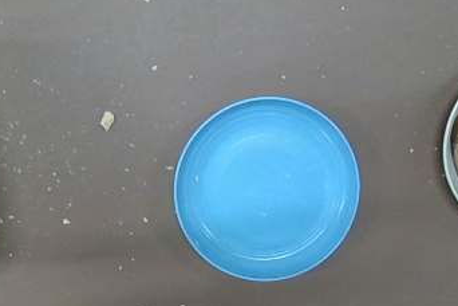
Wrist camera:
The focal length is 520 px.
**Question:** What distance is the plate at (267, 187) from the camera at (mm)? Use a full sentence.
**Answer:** The plate at (267, 187) appears at a camera distance of 570 mm.

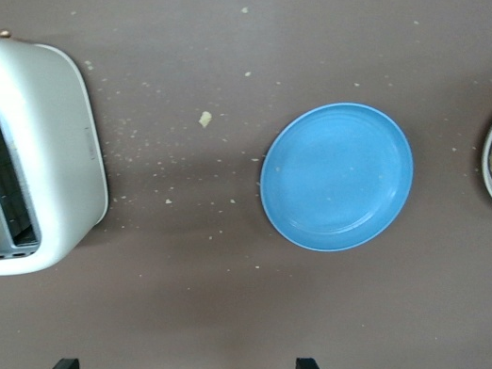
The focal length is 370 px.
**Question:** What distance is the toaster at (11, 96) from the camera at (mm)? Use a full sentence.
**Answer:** The toaster at (11, 96) appears at a camera distance of 308 mm.

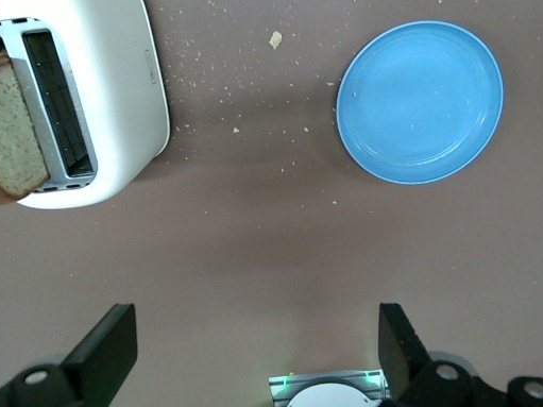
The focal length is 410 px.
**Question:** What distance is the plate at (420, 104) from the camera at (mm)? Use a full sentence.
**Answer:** The plate at (420, 104) appears at a camera distance of 507 mm.

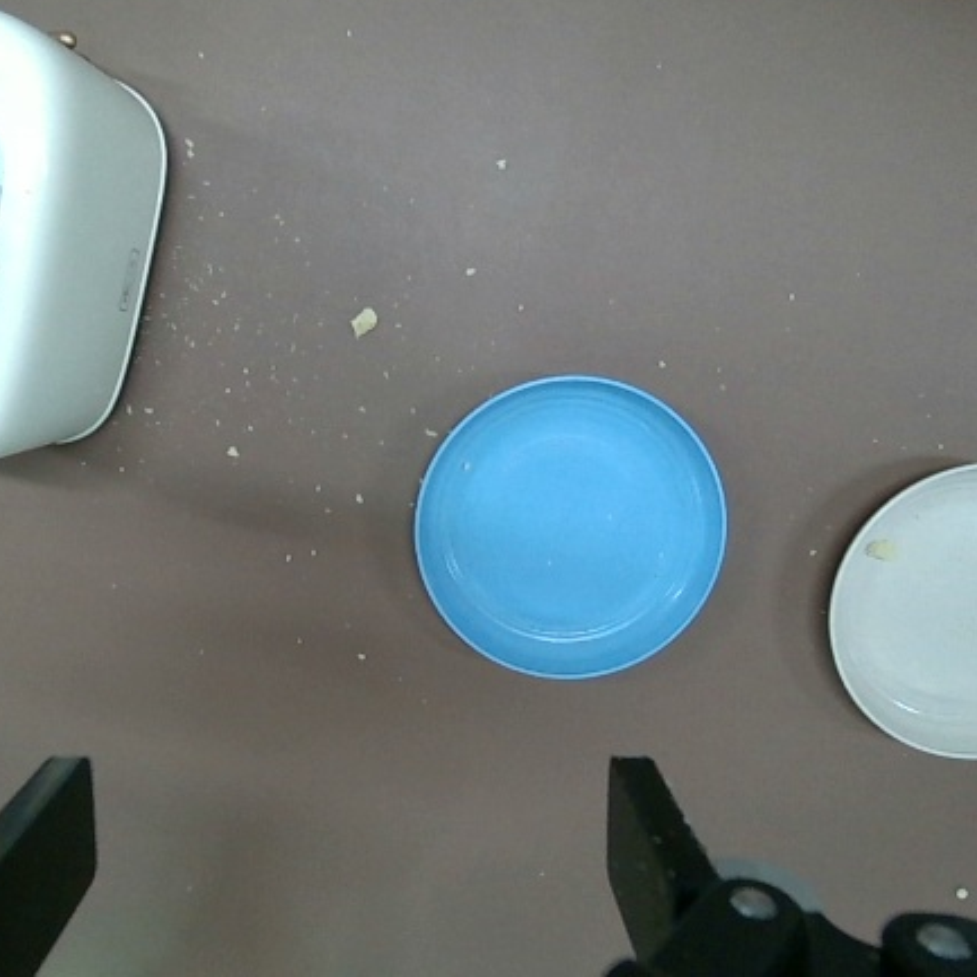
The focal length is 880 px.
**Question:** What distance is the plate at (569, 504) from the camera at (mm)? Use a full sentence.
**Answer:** The plate at (569, 504) appears at a camera distance of 573 mm.

